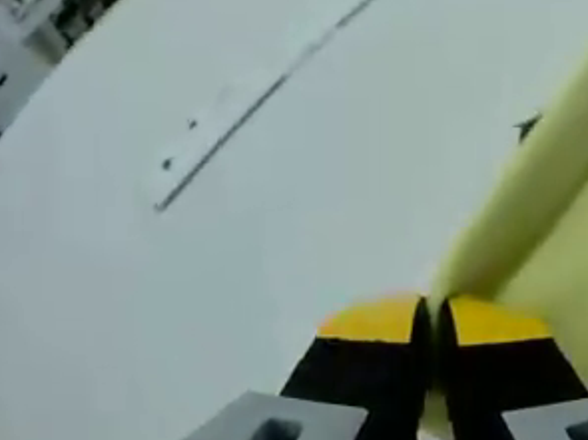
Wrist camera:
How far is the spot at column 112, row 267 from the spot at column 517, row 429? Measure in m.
0.269 m
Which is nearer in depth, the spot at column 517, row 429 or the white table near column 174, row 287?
the spot at column 517, row 429
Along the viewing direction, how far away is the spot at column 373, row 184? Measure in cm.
19.4 cm
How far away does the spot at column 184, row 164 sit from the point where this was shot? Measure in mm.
282 mm
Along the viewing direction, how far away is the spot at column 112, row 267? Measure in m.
0.275 m
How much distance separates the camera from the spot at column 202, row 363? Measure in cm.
20.0 cm
